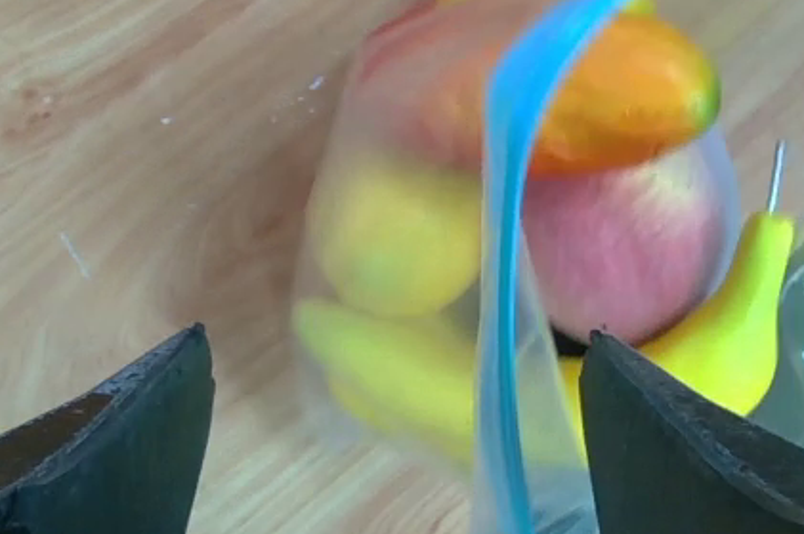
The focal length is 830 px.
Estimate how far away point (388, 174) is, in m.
0.249
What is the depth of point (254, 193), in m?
0.373
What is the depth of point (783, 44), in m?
0.438
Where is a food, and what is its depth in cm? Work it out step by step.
Pixel: (392, 222)
Opposite edges: (394, 157), (394, 315)
Span in pixels = 315 - 157 = 158 px
Physical span ≈ 5.0 cm
Depth = focal length * physical span / span in pixels = 830 * 5.0 / 158 = 26.3 cm
